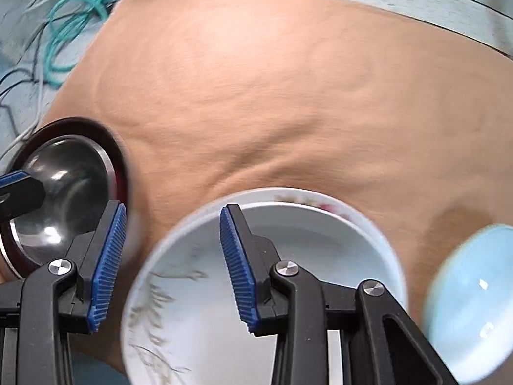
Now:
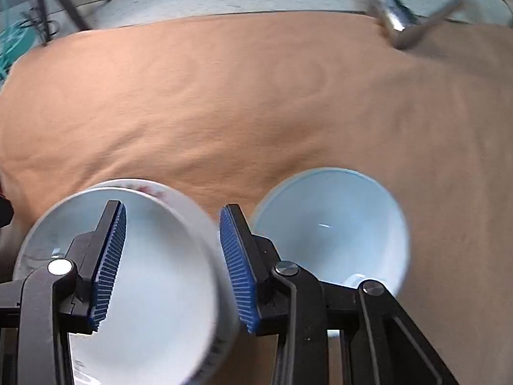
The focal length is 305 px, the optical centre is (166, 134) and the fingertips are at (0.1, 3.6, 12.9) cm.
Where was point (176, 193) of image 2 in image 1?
[361, 217]
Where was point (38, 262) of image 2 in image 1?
[164, 279]
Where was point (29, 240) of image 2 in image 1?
[164, 252]
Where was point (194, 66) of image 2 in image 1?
[370, 63]
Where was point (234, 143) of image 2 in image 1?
[412, 169]
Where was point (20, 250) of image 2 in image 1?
[145, 265]
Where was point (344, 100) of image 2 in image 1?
[497, 148]
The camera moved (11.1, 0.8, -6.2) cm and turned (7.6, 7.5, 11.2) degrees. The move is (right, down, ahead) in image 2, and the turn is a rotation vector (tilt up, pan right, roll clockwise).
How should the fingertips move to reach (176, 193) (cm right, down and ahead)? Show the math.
Match in image 1: (361, 217)
Lens distortion: too large to triangulate
Depth: about 23.7 cm
Right of the camera = (x - centre x) * depth / focal length = (176 - 166) * 23.7 / 305 = 0.8 cm
Down from the camera = (y - centre y) * depth / focal length = (193 - 134) * 23.7 / 305 = 4.6 cm
From the fingertips = (right, down, depth) - fingertips = (0.8, 4.6, 23.7) - (0.1, 3.6, 12.9) = (0.7, 1.0, 10.8) cm
If I closed now, would that point be between the fingertips? no
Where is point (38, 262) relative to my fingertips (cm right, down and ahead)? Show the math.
Match in image 1: (164, 279)
Lens distortion: too large to triangulate
Depth: about 23.4 cm
Right of the camera: about -11.3 cm
Down from the camera: about 11.3 cm
From the fingertips = (right, down, depth) - fingertips = (-11.3, 11.3, 23.4) - (0.1, 3.6, 12.9) = (-11.4, 7.7, 10.5) cm
If I closed now, would that point be between the fingertips? no
